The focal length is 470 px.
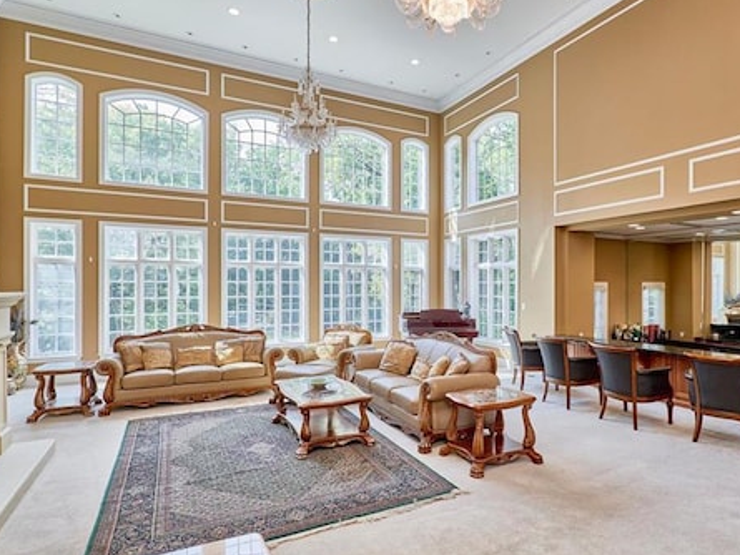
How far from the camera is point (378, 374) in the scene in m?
5.98

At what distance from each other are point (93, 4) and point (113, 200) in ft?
9.77

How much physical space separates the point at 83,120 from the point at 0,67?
117cm

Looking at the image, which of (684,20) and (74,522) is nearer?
(74,522)

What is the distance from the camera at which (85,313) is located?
8283 millimetres

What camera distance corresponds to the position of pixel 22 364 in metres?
7.67

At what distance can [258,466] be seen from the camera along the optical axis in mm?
4235

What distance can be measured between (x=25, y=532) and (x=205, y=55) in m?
8.18

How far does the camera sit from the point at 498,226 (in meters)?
8.89

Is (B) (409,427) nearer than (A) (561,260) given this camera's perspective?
Yes

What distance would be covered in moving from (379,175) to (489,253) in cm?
308

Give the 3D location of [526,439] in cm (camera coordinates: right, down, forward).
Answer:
(144, 148, 407)

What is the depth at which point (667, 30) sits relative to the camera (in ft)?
18.0

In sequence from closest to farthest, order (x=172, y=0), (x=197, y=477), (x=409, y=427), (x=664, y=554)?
1. (x=664, y=554)
2. (x=197, y=477)
3. (x=409, y=427)
4. (x=172, y=0)

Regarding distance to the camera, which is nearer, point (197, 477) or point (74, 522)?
point (74, 522)

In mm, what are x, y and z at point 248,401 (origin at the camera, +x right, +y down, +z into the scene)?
(-1619, 1709, 6668)

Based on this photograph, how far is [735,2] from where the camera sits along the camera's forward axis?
15.5 ft

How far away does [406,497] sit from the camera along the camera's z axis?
343 centimetres

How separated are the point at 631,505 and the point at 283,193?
8.25m

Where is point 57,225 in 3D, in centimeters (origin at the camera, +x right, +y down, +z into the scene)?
(-498, -84, 831)

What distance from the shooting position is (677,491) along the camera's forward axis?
3259 millimetres

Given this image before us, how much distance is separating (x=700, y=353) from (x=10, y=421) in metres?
7.94

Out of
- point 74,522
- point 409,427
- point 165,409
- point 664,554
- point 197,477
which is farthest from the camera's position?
point 165,409
